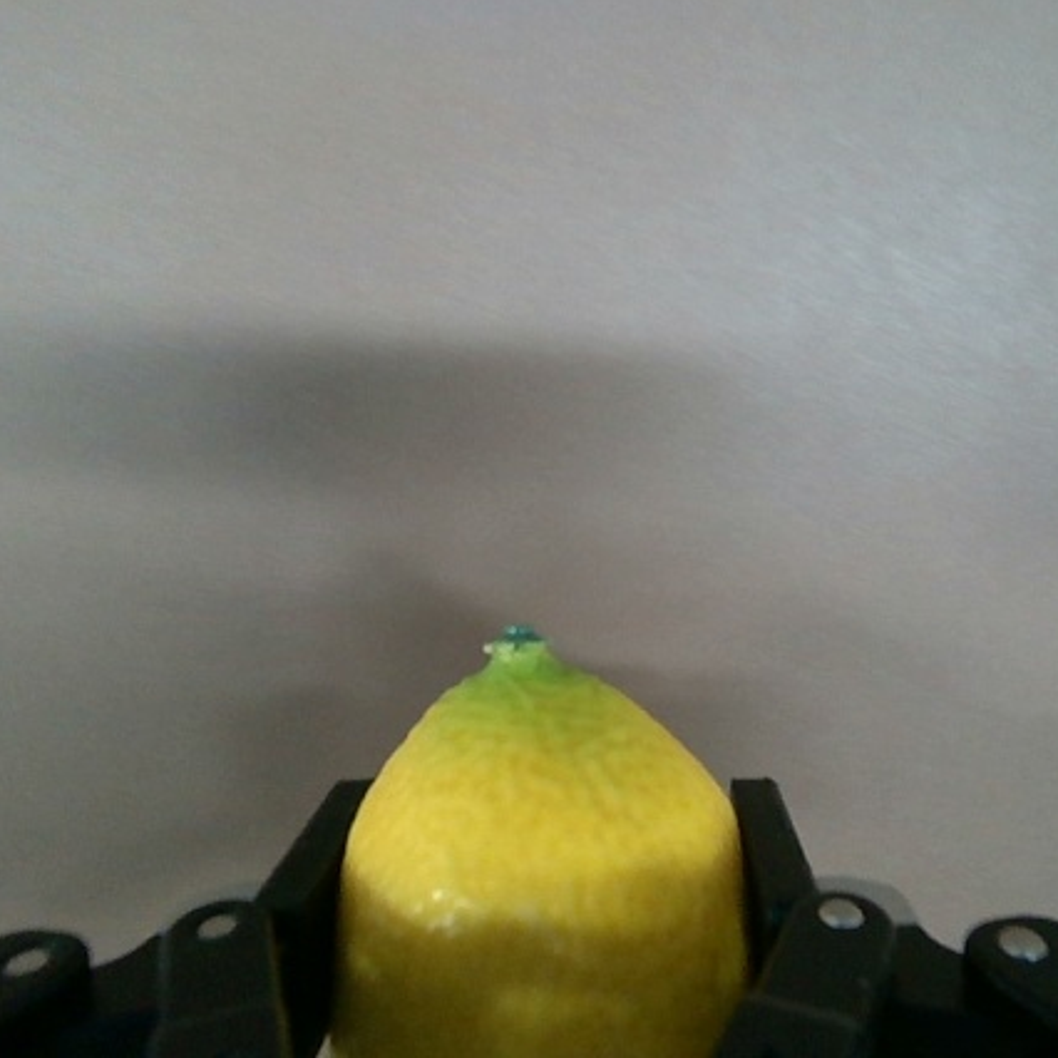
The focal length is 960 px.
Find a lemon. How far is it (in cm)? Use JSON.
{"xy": [540, 907], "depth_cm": 11.5}
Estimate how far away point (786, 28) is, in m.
0.198
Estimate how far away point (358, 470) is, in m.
0.213
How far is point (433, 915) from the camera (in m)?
0.117
